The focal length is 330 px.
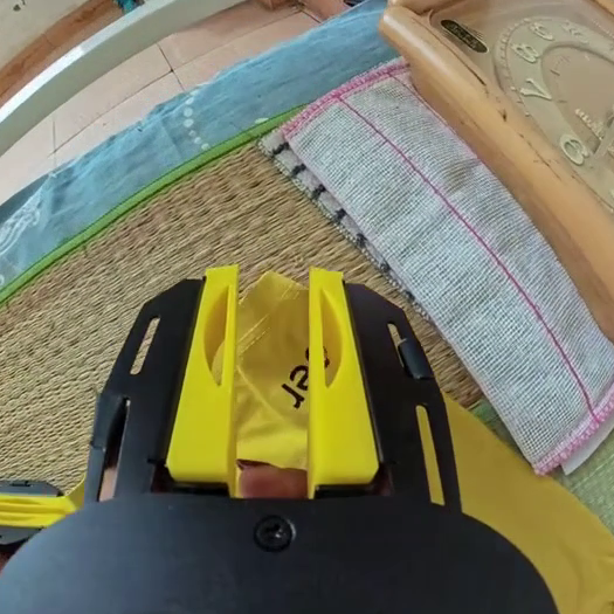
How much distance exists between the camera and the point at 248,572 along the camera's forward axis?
42 mm

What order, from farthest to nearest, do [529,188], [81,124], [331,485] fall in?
[81,124], [529,188], [331,485]

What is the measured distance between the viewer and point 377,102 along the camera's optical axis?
25.5 cm

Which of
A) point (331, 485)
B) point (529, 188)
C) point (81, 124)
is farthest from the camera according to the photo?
point (81, 124)

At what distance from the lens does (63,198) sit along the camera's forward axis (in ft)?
0.96

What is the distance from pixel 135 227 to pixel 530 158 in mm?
330

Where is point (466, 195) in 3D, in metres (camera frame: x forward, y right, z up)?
(0.230, 0.125, 0.083)

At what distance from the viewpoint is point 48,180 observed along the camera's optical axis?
300 millimetres

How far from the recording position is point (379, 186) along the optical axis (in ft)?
0.78

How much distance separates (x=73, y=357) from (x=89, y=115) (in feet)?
5.25

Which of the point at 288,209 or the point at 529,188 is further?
the point at 288,209

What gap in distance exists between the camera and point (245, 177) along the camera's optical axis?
0.908 ft

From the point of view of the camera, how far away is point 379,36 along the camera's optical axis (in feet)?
0.96

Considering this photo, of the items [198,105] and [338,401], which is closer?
[338,401]

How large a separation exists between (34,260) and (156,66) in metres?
1.54

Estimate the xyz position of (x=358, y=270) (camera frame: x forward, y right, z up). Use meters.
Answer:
(0.253, 0.040, 0.028)

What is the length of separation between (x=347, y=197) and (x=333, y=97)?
0.10 meters

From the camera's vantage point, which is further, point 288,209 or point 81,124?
point 81,124

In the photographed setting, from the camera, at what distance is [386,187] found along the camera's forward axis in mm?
238

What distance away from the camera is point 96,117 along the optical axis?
1.19 m

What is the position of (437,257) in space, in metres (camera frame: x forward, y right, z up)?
(0.226, 0.095, 0.034)

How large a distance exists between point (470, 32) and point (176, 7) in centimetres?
27.7

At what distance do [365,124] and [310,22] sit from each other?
1504 millimetres
